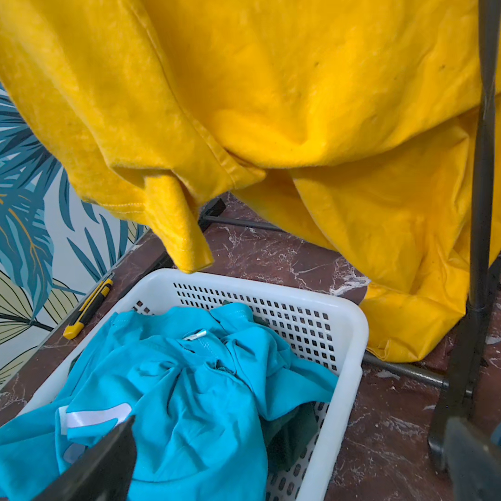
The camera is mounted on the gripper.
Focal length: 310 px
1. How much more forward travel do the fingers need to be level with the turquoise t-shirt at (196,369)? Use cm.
Roughly 17.0 cm.
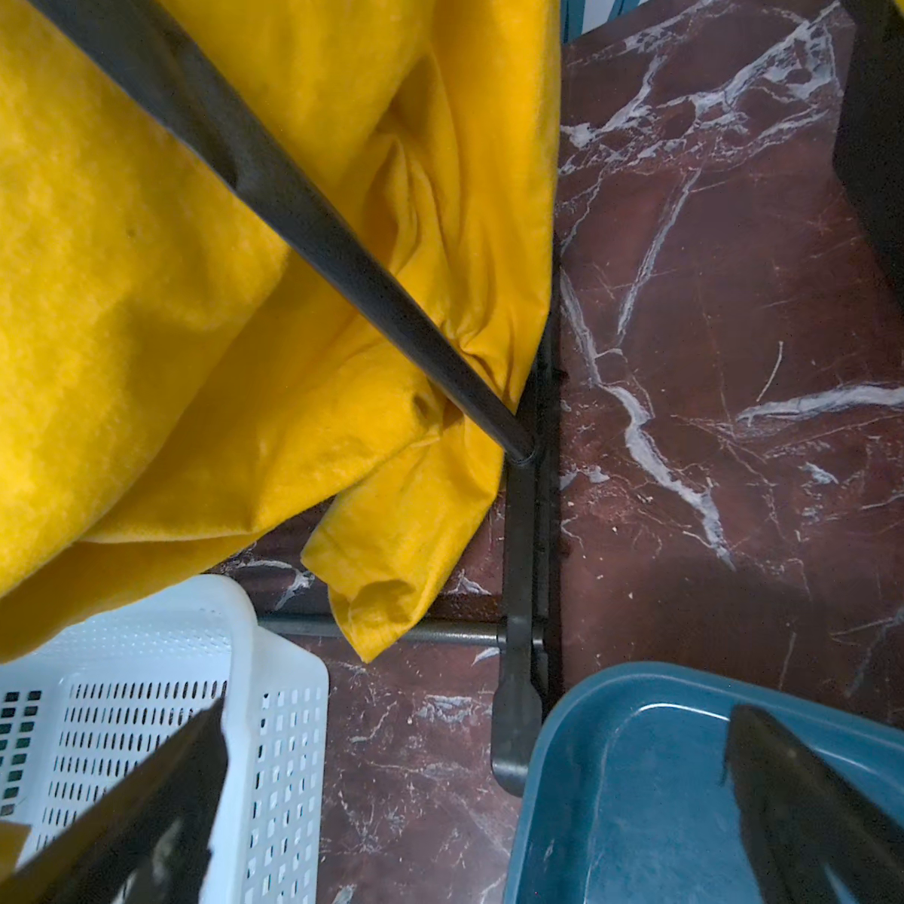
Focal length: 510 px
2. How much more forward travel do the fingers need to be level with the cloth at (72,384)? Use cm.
Roughly 3.7 cm.
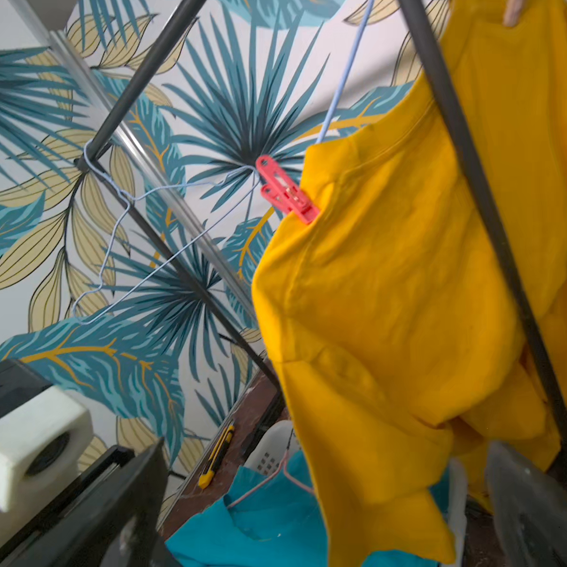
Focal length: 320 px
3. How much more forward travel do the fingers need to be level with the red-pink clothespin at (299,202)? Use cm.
Roughly 15.1 cm.
